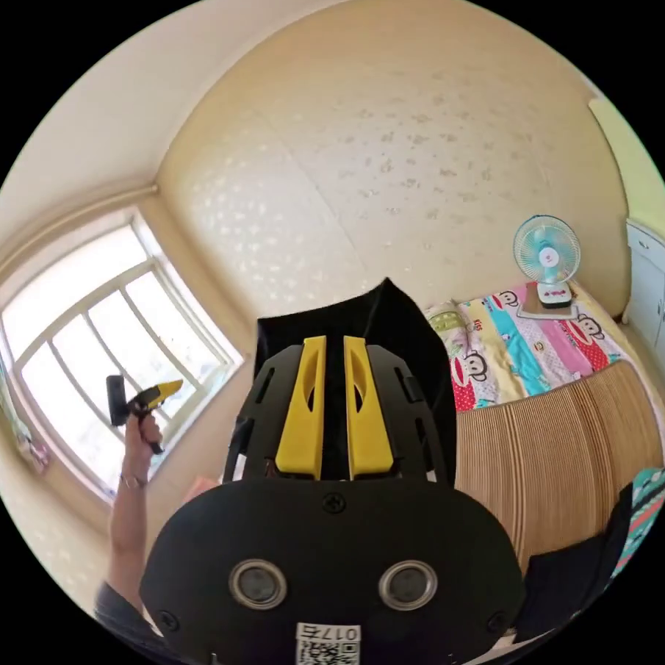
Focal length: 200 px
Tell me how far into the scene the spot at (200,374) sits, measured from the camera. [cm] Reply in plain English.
From the viewpoint of this photo, the spot at (200,374) is 164.5 cm away.
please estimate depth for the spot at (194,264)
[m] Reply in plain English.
In camera coordinates, the spot at (194,264) has a depth of 1.695 m.
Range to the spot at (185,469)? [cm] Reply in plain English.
The spot at (185,469) sits 106.9 cm from the camera.
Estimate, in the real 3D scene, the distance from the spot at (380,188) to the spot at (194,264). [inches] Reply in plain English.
The distance of the spot at (380,188) from the spot at (194,264) is about 69.5 in.
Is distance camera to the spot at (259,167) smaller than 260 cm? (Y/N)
Y
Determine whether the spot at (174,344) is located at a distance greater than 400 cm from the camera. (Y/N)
N
